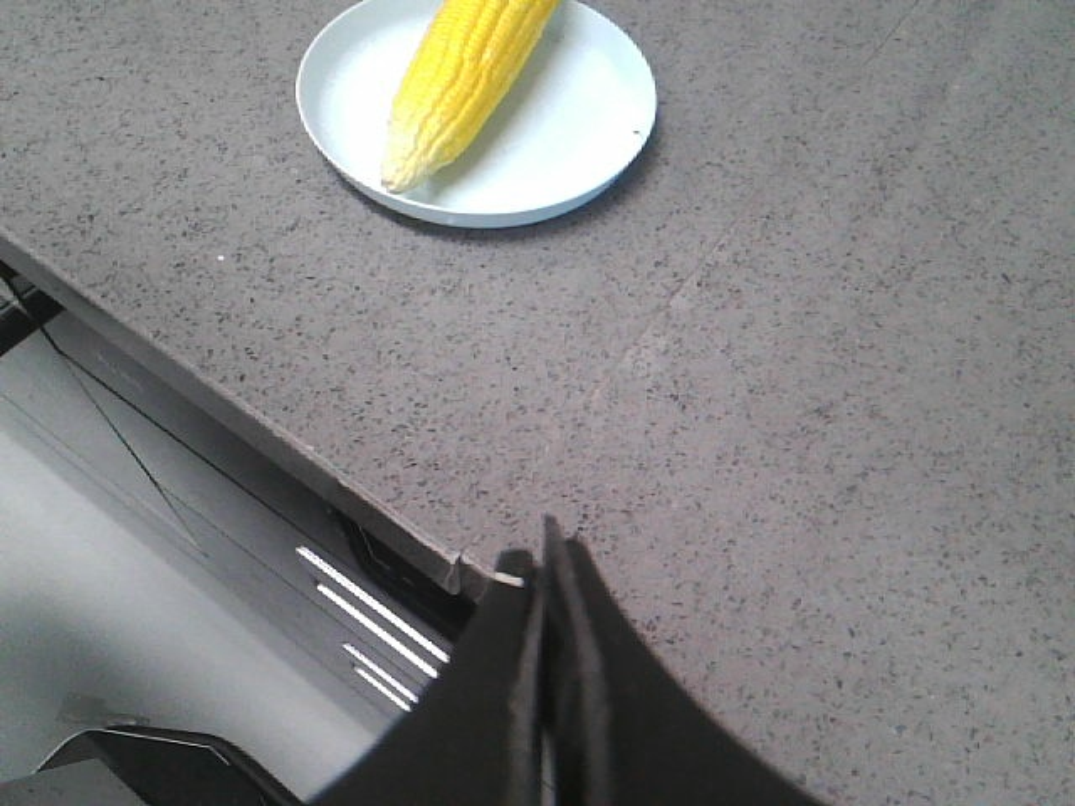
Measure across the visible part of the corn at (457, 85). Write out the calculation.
Real size ≈ 4.5 cm
Opposite edges: (411, 59), (496, 107)
Size in the image = √((496 - 411)² + (107 - 59)²) = 98 px
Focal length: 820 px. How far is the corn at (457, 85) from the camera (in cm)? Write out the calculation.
Depth = focal length · real size / size in the image = 820 · 4.5 / 98 = 37.7 cm
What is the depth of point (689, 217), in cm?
41.5
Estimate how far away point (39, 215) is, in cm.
38.7
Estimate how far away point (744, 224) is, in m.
0.415
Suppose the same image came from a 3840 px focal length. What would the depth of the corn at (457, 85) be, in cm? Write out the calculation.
Depth = focal length · real size / size in the image = 3840 · 4.5 / 98 = 176.3 cm
